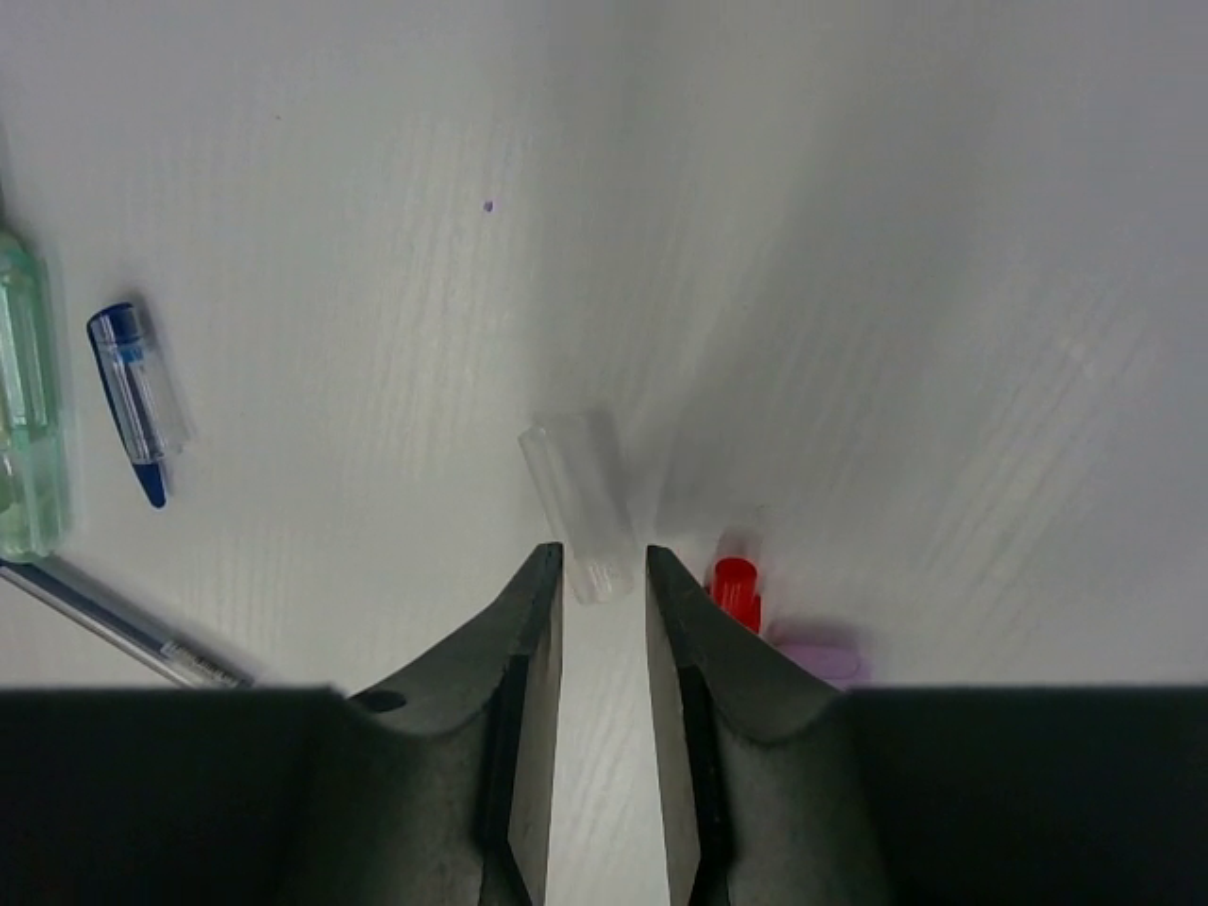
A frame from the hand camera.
For the blue pen at (136, 382), the width is 13 millimeters.
